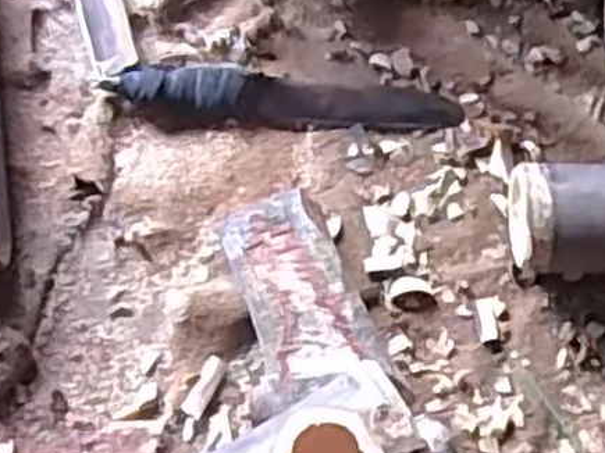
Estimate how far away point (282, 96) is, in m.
0.704
